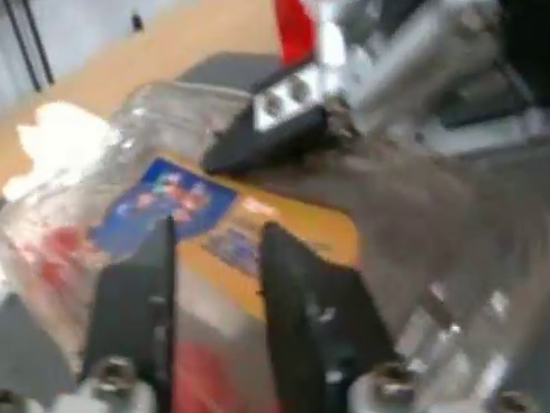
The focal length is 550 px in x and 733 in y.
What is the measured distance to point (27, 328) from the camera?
0.790 ft

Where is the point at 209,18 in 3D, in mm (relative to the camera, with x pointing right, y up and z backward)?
(-76, 158, -620)

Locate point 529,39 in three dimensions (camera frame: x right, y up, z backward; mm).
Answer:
(65, 32, -161)

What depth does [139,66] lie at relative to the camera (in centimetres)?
56.2

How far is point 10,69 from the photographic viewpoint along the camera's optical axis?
2.697m

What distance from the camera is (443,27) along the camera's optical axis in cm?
15.4

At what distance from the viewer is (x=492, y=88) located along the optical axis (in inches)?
7.07

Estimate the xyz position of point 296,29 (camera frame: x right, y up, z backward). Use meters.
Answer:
(0.013, 0.092, -0.399)

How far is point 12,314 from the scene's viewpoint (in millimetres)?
255

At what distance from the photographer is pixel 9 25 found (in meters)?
2.655

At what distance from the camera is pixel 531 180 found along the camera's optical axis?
0.733 feet

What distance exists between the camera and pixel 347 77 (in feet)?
0.584
